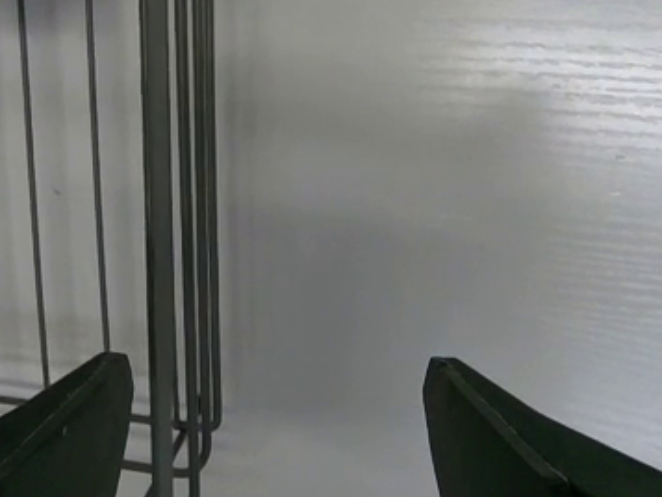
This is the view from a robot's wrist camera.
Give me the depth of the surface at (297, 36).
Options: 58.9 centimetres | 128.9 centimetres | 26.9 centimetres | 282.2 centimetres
26.9 centimetres
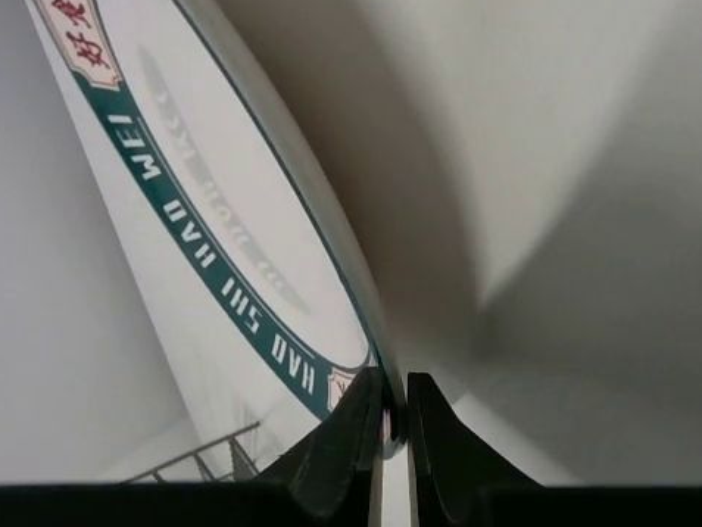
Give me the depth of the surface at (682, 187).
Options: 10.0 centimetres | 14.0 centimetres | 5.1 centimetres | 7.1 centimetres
7.1 centimetres
